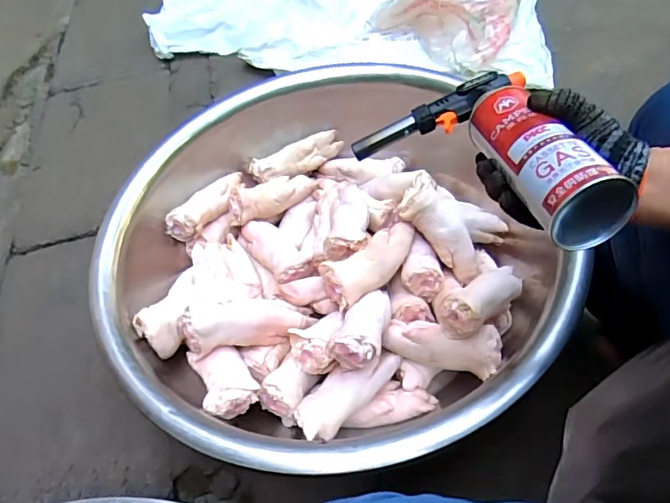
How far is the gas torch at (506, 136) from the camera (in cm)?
44.3
